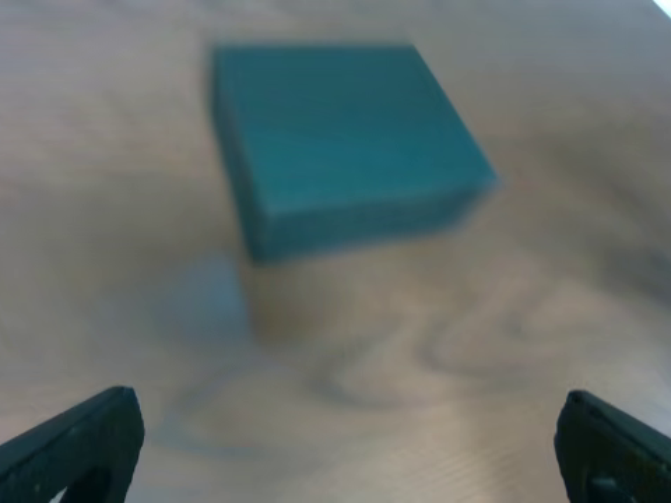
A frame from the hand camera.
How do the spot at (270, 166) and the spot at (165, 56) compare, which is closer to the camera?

spot at (270, 166)

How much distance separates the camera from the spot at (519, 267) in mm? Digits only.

454

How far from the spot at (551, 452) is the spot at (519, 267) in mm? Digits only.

173

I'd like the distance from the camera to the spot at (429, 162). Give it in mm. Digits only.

367

